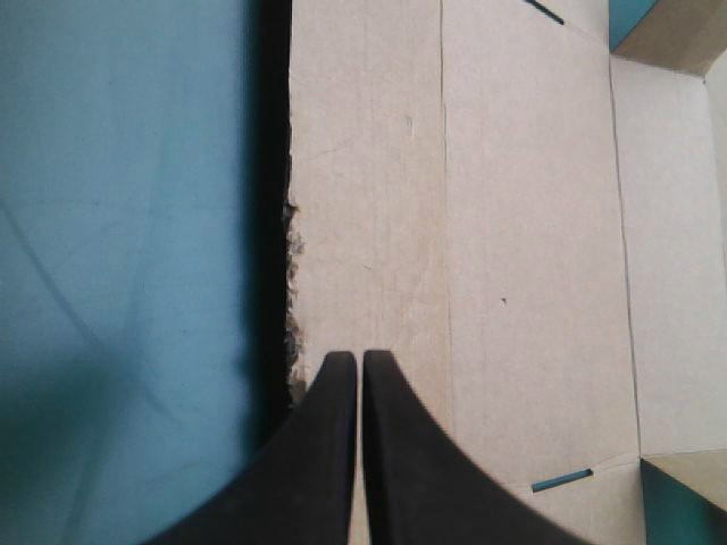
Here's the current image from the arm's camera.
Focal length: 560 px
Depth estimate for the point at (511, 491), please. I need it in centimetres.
26.9
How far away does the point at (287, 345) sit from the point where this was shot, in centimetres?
20.1
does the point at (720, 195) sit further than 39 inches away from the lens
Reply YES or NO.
NO.
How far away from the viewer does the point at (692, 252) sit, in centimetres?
43.3
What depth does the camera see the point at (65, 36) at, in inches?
6.5
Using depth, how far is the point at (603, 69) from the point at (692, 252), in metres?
0.161
